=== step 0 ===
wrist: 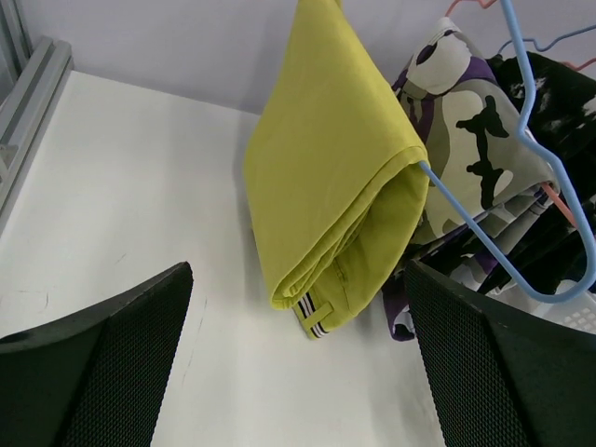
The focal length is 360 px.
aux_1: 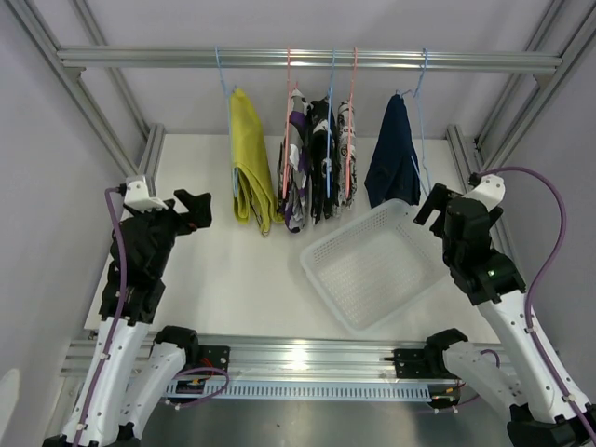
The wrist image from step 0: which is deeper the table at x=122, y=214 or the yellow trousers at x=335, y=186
the table
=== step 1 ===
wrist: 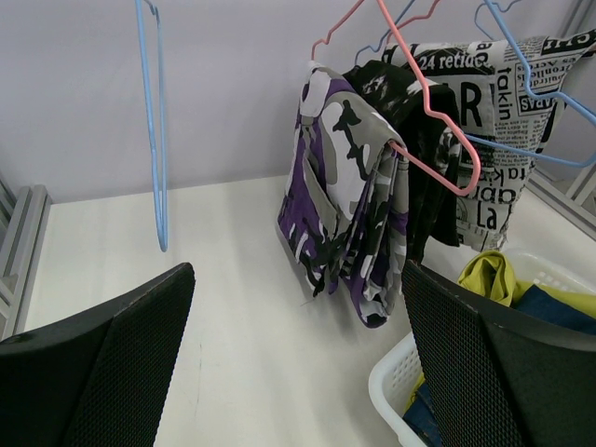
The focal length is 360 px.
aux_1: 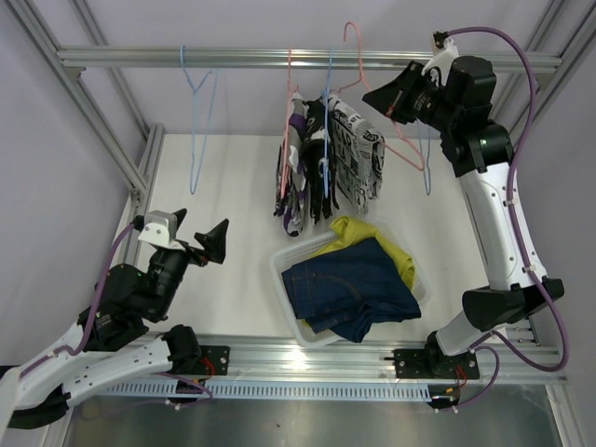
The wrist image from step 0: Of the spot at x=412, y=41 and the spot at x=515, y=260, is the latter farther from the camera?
no
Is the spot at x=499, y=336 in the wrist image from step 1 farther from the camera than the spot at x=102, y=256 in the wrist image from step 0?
no
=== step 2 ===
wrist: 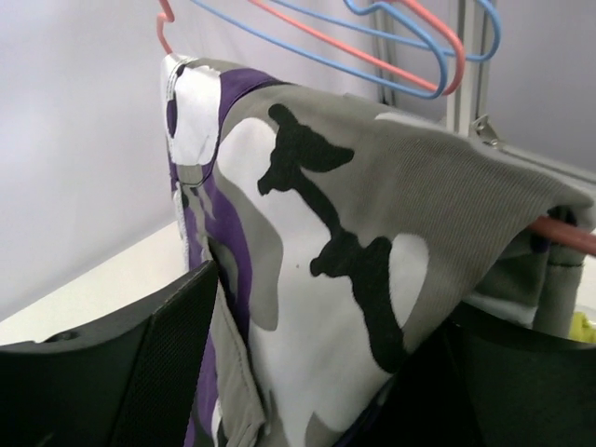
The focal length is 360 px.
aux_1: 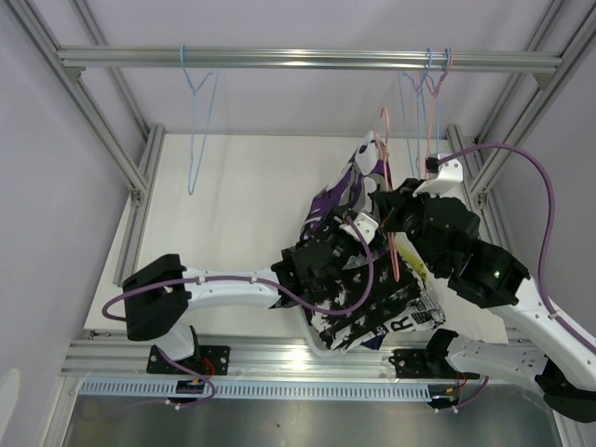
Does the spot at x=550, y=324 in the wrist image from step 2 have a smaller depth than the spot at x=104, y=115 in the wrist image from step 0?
yes
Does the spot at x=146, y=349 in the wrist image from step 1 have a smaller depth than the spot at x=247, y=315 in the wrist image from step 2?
yes
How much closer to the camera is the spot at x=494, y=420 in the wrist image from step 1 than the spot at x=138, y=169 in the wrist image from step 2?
525 millimeters
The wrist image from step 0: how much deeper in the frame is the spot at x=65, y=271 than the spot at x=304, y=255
about 86 millimeters
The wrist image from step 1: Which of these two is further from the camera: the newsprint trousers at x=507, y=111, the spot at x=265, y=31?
the spot at x=265, y=31
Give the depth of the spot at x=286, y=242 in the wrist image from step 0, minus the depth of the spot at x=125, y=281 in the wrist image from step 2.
-217 millimeters
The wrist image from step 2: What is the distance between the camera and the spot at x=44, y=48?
about 468 millimeters
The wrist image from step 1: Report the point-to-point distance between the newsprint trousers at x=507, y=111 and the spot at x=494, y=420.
about 383 millimeters
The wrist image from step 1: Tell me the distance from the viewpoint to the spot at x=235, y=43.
about 630 millimeters
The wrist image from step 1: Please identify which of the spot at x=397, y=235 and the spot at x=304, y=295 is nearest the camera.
the spot at x=397, y=235
